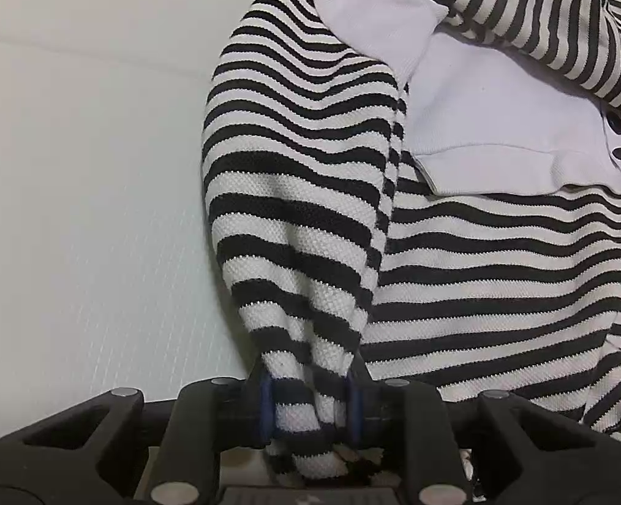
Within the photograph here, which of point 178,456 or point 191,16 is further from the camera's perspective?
point 191,16

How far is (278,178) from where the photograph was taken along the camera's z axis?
167 mm

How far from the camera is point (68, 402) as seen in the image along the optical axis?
0.159 meters

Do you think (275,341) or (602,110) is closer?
(275,341)

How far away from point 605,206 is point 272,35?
224 millimetres

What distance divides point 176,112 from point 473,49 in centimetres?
21.2

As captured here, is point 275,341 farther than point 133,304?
No

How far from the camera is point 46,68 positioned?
8.21 inches

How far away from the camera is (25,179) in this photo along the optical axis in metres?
0.186

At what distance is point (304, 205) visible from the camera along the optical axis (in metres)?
0.161

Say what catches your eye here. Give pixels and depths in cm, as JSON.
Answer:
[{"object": "black-and-white striped shirt", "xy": [508, 271], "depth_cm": 21.2}, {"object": "mat", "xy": [18, 148], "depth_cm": 19.0}]

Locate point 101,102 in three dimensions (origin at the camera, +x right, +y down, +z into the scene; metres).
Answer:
(-0.109, -0.078, 0.210)

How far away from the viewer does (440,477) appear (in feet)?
0.213

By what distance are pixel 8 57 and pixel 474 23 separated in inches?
12.08

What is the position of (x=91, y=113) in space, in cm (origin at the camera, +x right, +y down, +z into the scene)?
(-11.2, -7.1, 20.6)

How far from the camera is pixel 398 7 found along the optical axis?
0.887 feet

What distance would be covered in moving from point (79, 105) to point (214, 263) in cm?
11.3

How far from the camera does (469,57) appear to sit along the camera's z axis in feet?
0.929
